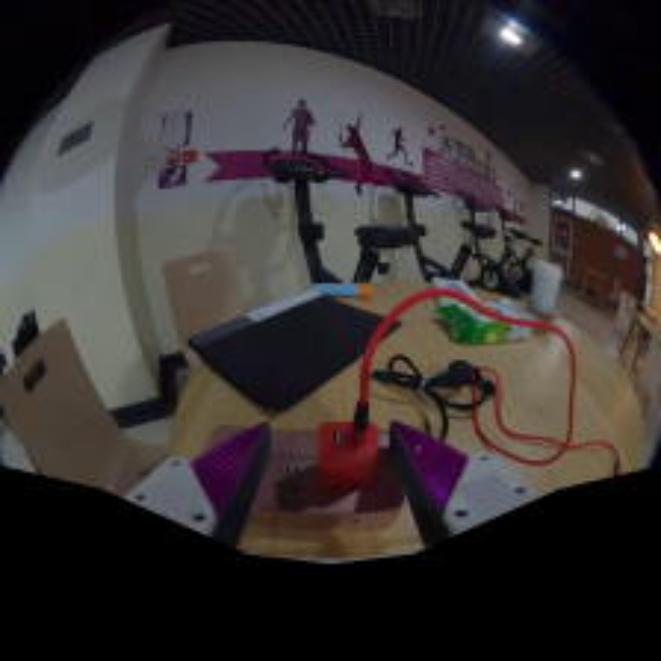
How far do you reckon the surface at (293, 140) is from the surface at (216, 388)? (in cm)
around 194.9cm
closer one? the surface at (420, 349) / the surface at (216, 388)
the surface at (216, 388)
farther from camera: the surface at (414, 143) or the surface at (467, 140)?
the surface at (467, 140)
Less than 200cm from the camera: is that where the surface at (181, 323) is? Return a boolean.
true
distance camera the surface at (293, 140)
(in cm)
around 154.2cm
i need the depth for the surface at (190, 355)
(in cm)
around 104.4cm
